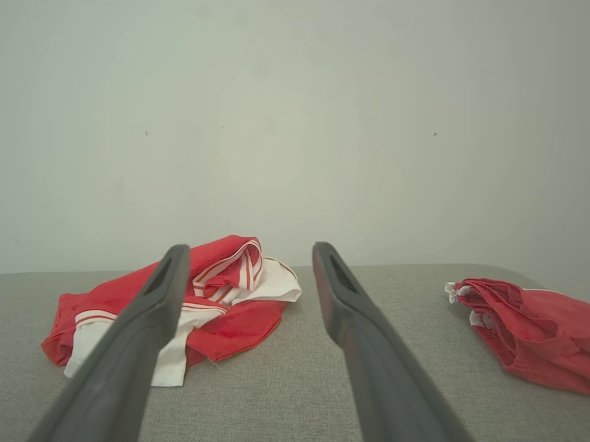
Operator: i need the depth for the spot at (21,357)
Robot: 300mm.
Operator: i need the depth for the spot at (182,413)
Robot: 244mm.
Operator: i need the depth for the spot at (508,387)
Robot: 274mm.
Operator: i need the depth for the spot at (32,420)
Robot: 227mm.
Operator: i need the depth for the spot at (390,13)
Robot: 573mm.
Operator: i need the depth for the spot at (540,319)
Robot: 272mm.
